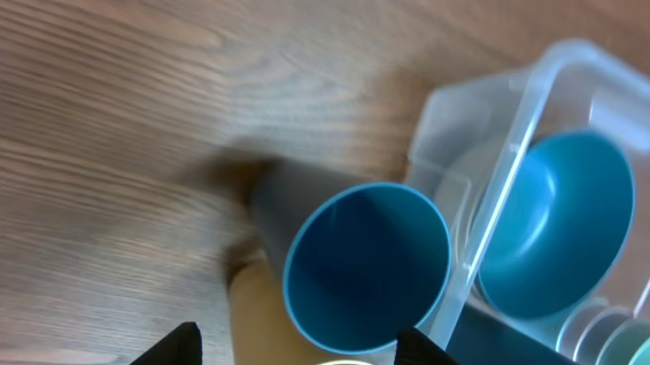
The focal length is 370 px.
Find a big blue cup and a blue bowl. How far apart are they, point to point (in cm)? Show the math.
Big blue cup: pixel (354, 235), depth ~ 28.7 cm
Blue bowl: pixel (560, 231), depth ~ 37.3 cm
Difference across the image ~ 22.1 cm
Depth difference = 37.3 - 28.7 = 8.6 cm
Straight-line distance = sqrt(difference across the image**2 + depth difference**2) = sqrt(22.1**2 + 8.6**2) = 23.7 cm
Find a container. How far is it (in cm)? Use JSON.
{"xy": [579, 91], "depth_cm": 26.6}
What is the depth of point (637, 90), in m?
0.252
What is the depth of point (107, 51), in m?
0.272
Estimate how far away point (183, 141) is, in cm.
30.3
